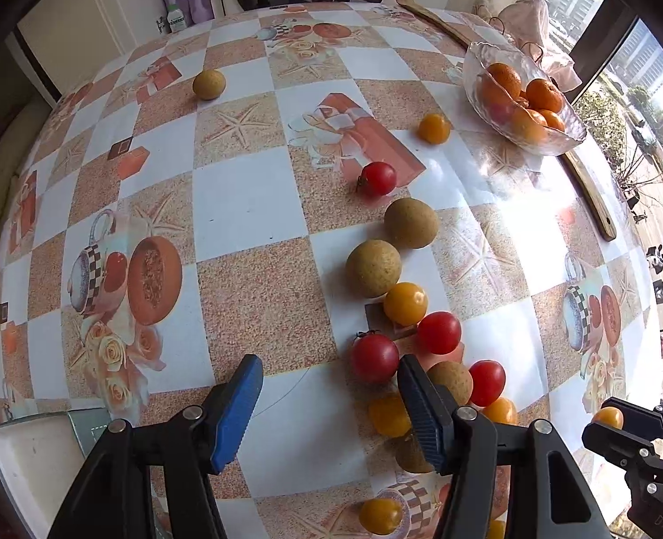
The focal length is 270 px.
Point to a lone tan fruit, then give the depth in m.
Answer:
(209, 84), 0.156 m

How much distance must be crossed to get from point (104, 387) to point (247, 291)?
0.112m

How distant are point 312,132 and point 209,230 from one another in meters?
0.090

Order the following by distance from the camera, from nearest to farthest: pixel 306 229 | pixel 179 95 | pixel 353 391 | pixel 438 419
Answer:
1. pixel 438 419
2. pixel 353 391
3. pixel 306 229
4. pixel 179 95

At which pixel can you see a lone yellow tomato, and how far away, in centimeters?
[433,128], 15.3 centimeters

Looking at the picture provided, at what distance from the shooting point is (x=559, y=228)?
0.155 m

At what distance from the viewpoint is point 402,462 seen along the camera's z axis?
98 mm

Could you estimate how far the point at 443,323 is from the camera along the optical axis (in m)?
0.114

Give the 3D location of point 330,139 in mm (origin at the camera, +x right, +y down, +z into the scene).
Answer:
(-1, -83, 160)

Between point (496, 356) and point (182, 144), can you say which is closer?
point (496, 356)

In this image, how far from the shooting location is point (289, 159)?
0.155 meters

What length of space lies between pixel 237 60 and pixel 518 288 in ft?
0.965

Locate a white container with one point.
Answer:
(29, 454)

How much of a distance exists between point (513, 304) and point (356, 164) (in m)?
0.125

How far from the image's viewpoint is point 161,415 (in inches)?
4.31

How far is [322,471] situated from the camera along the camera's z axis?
0.107m

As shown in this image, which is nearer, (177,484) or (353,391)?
(177,484)

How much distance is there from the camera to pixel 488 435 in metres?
0.058

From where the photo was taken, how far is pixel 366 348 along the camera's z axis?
109mm

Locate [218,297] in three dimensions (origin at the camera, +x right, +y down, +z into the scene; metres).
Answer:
(-0.057, 0.014, 0.129)
